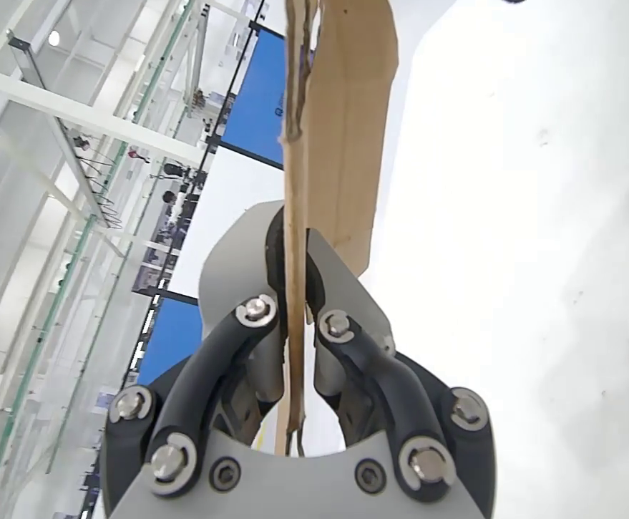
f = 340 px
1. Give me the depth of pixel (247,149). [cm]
310.1cm
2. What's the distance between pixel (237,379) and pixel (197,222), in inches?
117.6in
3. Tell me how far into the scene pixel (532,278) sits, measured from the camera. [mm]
356mm
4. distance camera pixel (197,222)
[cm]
288.0cm
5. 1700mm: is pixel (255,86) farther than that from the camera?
yes
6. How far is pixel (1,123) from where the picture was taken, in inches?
122.0in
